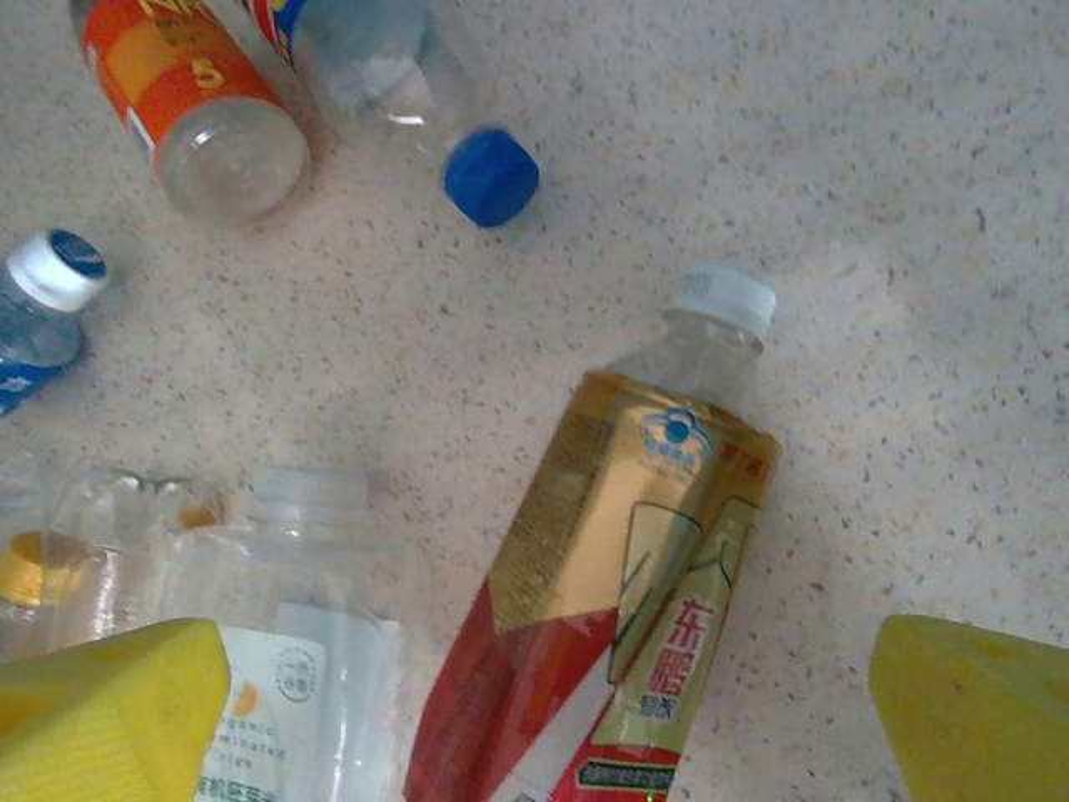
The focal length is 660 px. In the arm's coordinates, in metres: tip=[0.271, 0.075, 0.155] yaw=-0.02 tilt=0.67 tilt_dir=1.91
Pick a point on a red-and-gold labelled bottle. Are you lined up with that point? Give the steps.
Red-and-gold labelled bottle: at (635, 619)
Going straight down, the gripper lands at: (626, 590)
Offset right in the image ≈ 0.002 m
Offset up in the image ≈ -0.007 m
Image right, in the arm's axes = (cos(yaw), sin(yaw)) = (cos(-0.02), sin(-0.02)) = (1.000, -0.020)
Image up, in the arm's axes = (-sin(yaw), cos(yaw)) = (0.020, 1.000)
Move = offset right · image right + offset up · image up = 0.002 · (1.000, -0.020) + (-0.007) · (0.020, 1.000) = (0.002, -0.007) m
New position = tip + move = (0.271, 0.075) + (0.002, -0.007) = (0.273, 0.068) m
Distance to move = √(0.002² + (-0.007)²) = 0.007 m
Lined up (within 0.02 m)? 0.007 < 0.02, so yes
